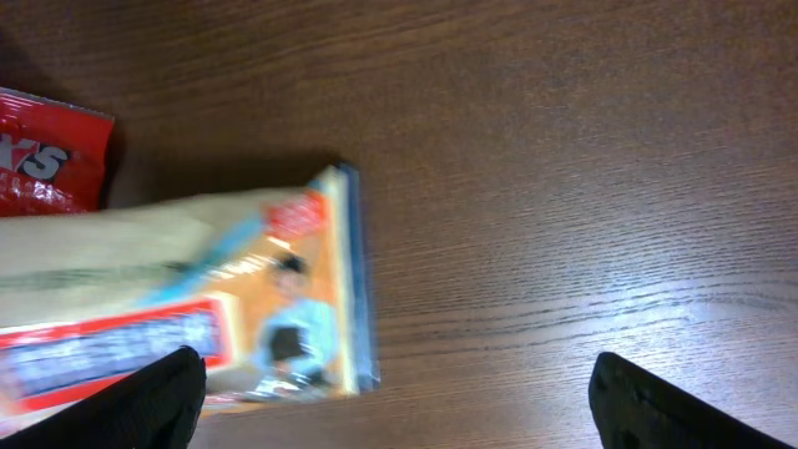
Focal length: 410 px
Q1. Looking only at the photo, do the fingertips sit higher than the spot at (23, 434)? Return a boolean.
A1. true

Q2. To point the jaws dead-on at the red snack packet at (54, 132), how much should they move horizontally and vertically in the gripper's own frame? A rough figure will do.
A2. 17 cm left and 3 cm up

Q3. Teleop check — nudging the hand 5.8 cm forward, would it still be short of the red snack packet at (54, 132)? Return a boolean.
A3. true

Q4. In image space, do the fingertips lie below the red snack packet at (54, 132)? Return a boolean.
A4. true

